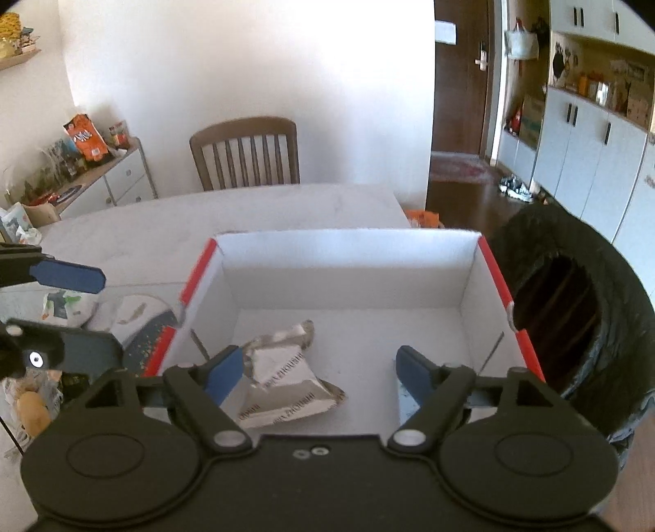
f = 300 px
- Using depth, how far is point column 297, row 314 from point column 454, row 377? Roughly is fine.
- 281mm
- Which sits further from the lens, point column 449, row 315 or point column 298, row 346?
- point column 449, row 315
- how far away is point column 317, row 52 from the camera in this shot
Roughly is fine.
- 906mm
- So how far is point column 317, row 52 from point column 255, row 418? Roughly is fine.
- 1177mm
- At what distance from the camera does point column 255, row 418 appear? Roughly is fine.
- 244mm
